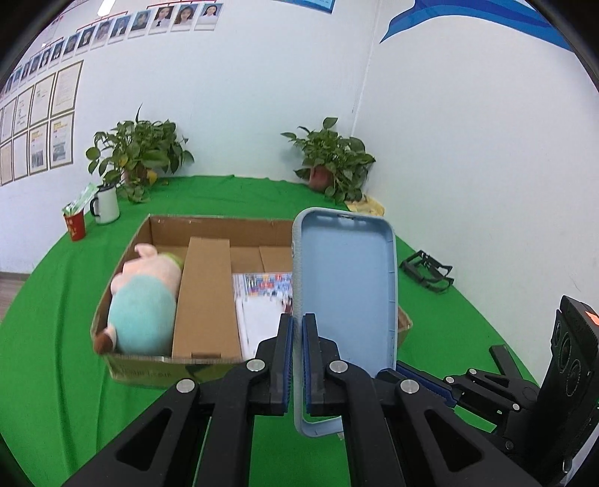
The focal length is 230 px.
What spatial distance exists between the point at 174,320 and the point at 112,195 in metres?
0.554

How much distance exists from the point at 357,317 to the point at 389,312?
0.086 ft

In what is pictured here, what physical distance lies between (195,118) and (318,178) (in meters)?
0.682

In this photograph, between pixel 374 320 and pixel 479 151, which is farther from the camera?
pixel 479 151

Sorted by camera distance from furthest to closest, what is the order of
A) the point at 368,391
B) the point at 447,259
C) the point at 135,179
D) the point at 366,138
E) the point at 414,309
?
the point at 366,138
the point at 135,179
the point at 447,259
the point at 414,309
the point at 368,391

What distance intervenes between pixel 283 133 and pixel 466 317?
3.469ft

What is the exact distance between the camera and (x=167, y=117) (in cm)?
82.5

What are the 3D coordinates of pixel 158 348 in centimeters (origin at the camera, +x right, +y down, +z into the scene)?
(-15.3, 9.8, 20.7)

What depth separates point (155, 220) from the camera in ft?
1.431

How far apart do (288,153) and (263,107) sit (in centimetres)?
27.9

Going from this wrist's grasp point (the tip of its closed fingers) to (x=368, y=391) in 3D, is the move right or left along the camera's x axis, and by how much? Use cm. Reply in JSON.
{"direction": "right", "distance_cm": 2.3}

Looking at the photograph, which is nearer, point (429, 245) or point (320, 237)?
point (320, 237)

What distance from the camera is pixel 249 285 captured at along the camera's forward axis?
37.3 centimetres

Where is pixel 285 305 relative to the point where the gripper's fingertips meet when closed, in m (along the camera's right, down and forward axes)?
(-0.020, 0.036, 0.220)

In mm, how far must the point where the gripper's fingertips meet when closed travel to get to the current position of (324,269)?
38

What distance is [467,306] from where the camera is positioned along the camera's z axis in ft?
1.685

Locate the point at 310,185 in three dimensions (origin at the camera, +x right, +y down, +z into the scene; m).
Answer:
(0.063, -0.370, 1.127)

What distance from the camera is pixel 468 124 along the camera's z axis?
0.477 meters

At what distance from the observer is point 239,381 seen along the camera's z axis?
0.069 metres

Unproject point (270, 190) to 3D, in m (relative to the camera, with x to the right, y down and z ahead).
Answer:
(-0.125, -0.302, 0.985)

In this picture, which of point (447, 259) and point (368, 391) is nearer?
point (368, 391)

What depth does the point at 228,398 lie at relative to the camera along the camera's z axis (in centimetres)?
6.0

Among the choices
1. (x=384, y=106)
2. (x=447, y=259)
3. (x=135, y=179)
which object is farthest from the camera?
(x=384, y=106)

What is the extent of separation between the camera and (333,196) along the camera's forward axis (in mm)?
1003

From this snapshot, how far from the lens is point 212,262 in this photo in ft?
1.173

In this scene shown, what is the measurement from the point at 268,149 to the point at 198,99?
45.7 centimetres

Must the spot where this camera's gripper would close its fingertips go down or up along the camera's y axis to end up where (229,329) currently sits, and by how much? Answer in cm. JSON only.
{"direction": "down", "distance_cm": 4.8}
